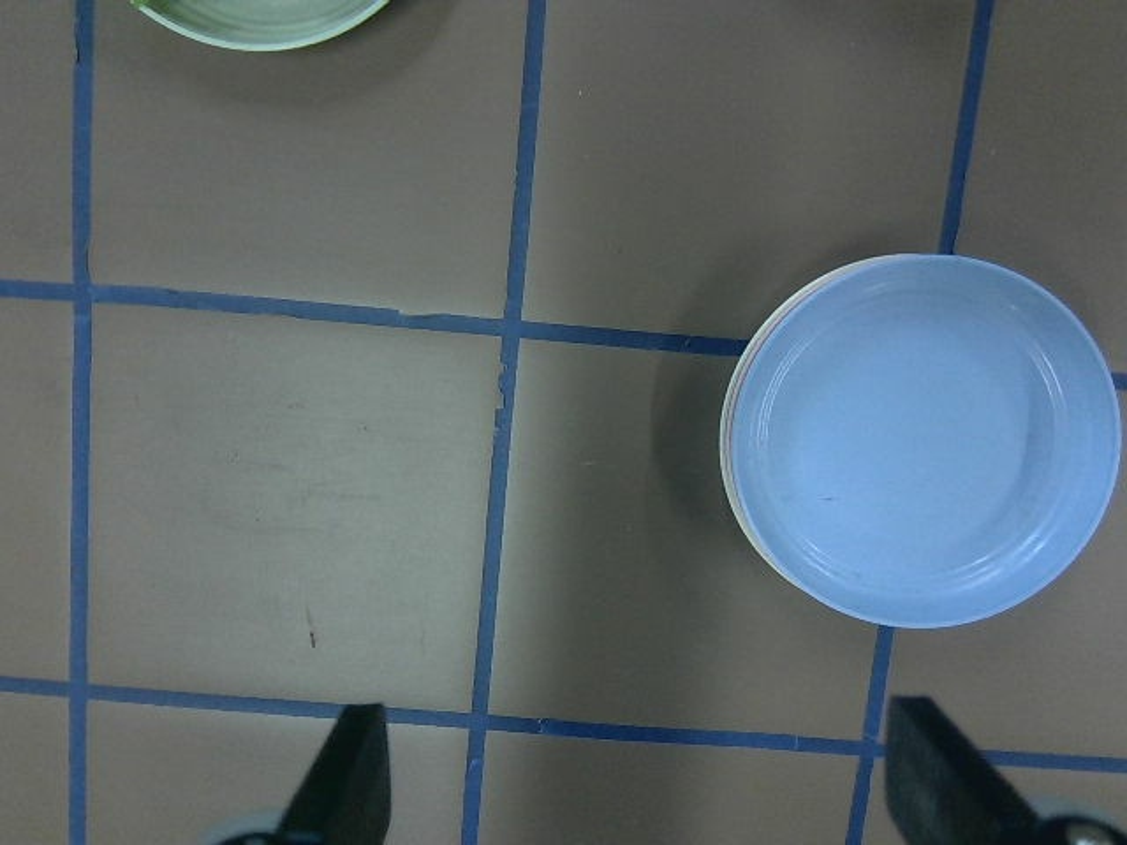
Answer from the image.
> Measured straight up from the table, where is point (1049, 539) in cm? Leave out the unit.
2.2
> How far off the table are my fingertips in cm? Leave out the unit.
32.1
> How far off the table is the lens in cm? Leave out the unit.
47.0
